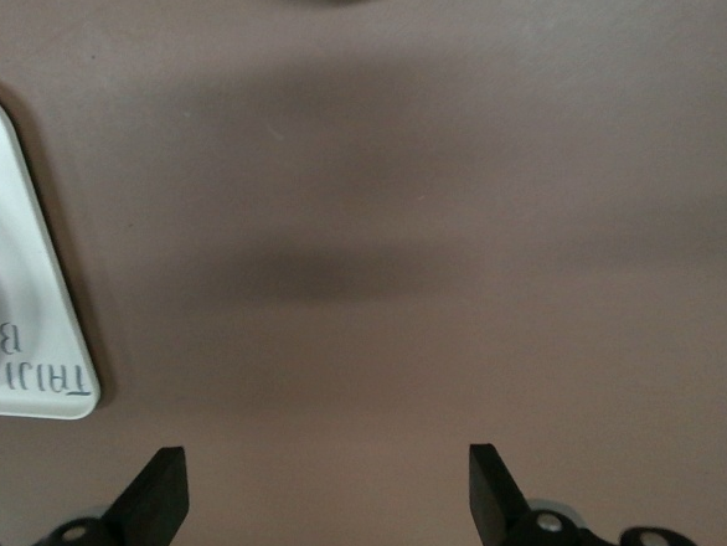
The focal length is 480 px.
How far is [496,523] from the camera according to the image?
0.389 feet

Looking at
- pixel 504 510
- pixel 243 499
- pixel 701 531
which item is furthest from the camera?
pixel 243 499

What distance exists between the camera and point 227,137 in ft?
0.94

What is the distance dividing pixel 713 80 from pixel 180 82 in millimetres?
283

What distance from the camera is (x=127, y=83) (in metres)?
0.28

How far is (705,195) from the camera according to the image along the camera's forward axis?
259 millimetres

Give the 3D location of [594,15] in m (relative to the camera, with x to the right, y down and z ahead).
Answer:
(0.113, -0.125, 0.233)

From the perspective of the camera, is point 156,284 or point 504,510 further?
point 156,284

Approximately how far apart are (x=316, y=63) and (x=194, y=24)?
0.07 m

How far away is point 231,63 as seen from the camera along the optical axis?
0.27 metres

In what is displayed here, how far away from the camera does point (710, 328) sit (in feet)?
0.95

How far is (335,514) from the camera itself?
0.41m

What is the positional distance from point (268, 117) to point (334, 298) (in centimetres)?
12.2

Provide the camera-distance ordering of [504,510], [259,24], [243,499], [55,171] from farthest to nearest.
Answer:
[243,499] > [55,171] > [259,24] > [504,510]

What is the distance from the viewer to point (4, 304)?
36.9cm

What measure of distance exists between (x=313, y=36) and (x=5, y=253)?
0.28 meters

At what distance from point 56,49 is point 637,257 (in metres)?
0.36

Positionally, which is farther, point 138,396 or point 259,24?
point 138,396

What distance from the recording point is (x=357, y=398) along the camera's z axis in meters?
0.36

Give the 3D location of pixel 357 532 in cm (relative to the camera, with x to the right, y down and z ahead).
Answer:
(-0.5, 23.0, 41.9)

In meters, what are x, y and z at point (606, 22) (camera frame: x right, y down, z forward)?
(0.118, -0.122, 0.234)

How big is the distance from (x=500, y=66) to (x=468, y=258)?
10.9cm
